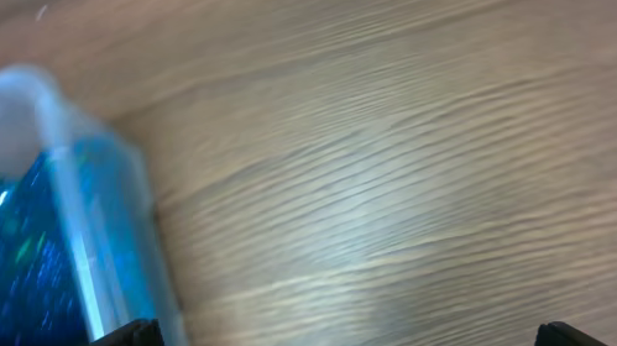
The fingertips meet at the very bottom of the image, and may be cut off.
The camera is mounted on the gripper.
<question>Right or left: which way to slide the gripper toward the container @ (20, 122)?
A: left
B: right</question>
<answer>A</answer>
<question>How far forward must the end effector still travel before its fingertips draw level with the container @ (20, 122)?
A: 87.7 centimeters
B: 23.9 centimeters
C: 45.8 centimeters</question>
<answer>B</answer>
